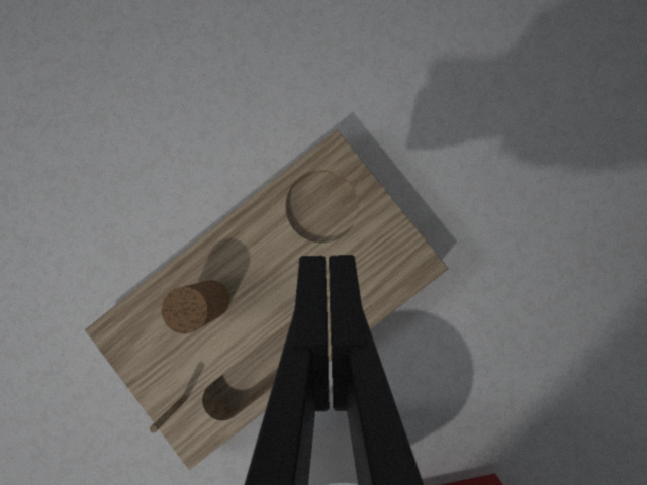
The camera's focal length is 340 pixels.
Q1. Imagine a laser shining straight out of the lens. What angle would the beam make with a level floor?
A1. Roughly 88 degrees

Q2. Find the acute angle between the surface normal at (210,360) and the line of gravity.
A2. Roughly 0 degrees

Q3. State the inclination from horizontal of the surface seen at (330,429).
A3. Roughly 83 degrees

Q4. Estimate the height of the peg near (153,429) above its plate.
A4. Roughly 4 centimeters

